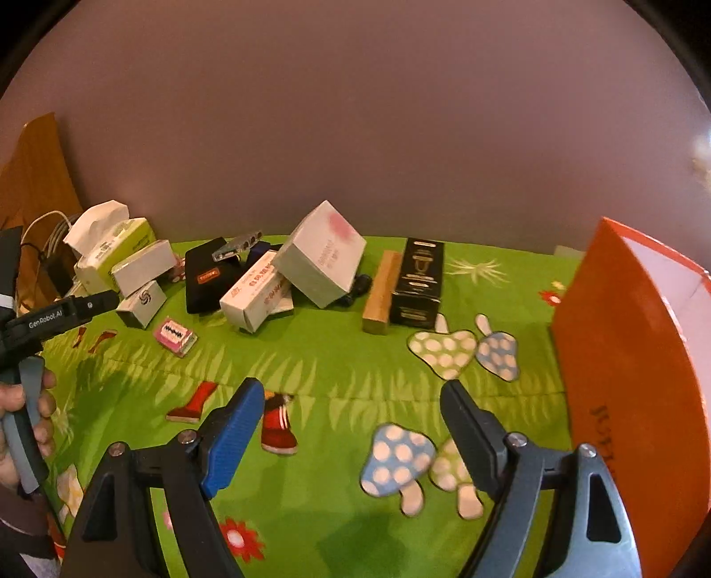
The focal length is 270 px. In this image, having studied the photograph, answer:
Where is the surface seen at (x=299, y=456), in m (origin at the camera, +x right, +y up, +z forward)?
(-0.032, -0.098, 0.154)

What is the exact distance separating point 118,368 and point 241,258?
0.18 metres

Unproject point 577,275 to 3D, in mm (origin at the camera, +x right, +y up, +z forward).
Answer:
(179, 22, 161)

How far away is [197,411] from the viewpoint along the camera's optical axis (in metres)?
0.18

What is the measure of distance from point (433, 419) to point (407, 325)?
83 millimetres

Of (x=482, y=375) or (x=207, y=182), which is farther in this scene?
(x=207, y=182)

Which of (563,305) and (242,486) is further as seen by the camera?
(563,305)

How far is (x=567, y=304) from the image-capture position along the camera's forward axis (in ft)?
0.57

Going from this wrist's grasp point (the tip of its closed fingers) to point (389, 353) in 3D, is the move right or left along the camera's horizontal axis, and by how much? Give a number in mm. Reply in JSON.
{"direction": "right", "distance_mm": 29}

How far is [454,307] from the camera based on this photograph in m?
0.23

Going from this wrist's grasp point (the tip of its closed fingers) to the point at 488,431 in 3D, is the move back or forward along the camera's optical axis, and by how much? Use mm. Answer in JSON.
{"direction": "back", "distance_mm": 58}

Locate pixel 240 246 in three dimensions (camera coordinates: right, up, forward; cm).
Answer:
(-10.5, 5.5, 24.6)

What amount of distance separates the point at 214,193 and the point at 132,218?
18.3cm

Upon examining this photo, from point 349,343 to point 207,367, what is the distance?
4.84 inches

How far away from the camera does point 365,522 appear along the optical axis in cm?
12.2

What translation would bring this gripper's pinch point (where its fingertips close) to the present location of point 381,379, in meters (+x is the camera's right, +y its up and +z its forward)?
(0.022, -0.018, 0.063)

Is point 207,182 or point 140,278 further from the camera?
point 207,182

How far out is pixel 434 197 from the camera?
0.911 ft

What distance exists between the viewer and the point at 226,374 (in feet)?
0.66

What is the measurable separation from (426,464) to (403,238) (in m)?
0.25

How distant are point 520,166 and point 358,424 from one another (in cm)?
29.8

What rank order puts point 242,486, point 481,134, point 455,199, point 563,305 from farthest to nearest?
1. point 455,199
2. point 481,134
3. point 563,305
4. point 242,486

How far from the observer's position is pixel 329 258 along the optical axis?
0.751ft

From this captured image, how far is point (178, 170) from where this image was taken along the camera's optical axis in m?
0.28

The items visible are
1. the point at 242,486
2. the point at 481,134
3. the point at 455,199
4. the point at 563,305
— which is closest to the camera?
the point at 242,486

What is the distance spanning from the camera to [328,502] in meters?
0.13

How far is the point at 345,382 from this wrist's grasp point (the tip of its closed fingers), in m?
0.07
